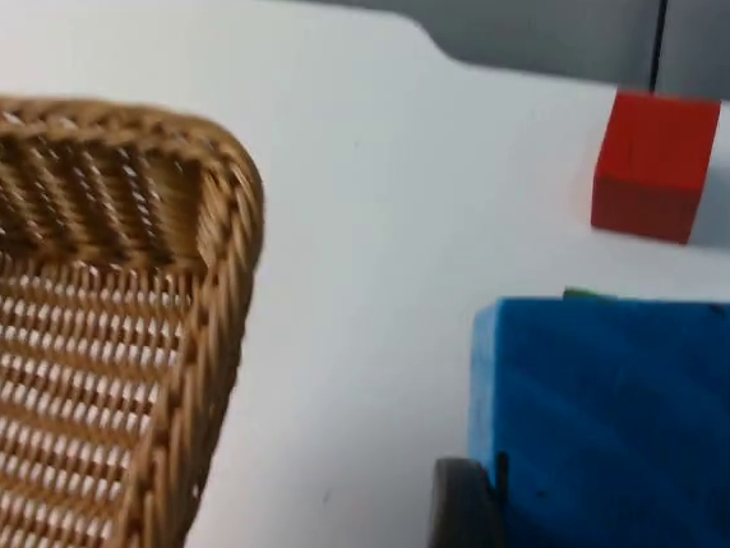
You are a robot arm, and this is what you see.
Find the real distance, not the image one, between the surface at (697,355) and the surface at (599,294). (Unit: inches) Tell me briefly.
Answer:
Going straight from the surface at (697,355) to the surface at (599,294) covers 12 in.
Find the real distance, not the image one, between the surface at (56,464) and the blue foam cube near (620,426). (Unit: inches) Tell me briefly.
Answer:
Going straight from the surface at (56,464) to the blue foam cube near (620,426) covers 10 in.
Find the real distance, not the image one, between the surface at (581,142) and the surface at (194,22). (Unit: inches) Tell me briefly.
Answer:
Going straight from the surface at (581,142) to the surface at (194,22) covers 12 in.
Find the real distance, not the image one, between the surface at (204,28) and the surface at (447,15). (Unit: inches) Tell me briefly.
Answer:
Going straight from the surface at (204,28) to the surface at (447,15) covers 7 in.
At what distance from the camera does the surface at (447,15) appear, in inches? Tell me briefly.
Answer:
From the viewpoint of this photo, the surface at (447,15) is 22 in away.
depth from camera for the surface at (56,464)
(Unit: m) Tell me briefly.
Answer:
From where the picture was taken, the surface at (56,464) is about 0.31 m away.
